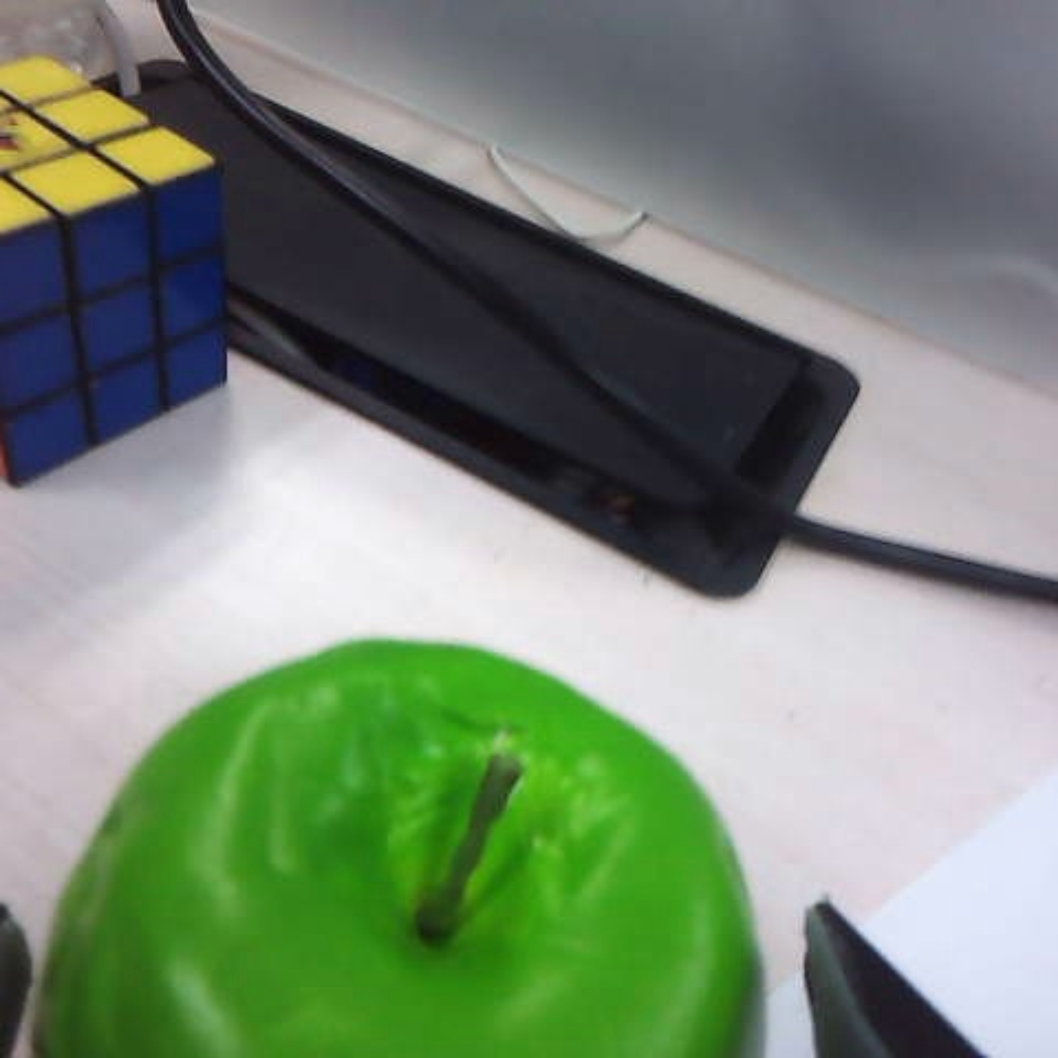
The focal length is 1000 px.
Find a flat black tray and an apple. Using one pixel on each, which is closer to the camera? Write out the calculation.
Flat black tray: at (541, 386), depth ≈ 25.3 cm
Apple: at (406, 871), depth ≈ 9.7 cm
Depths: 9.7 < 25.3
Closer to the camera: apple
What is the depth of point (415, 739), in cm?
10.7
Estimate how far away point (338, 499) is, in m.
0.222
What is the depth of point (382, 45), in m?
0.362
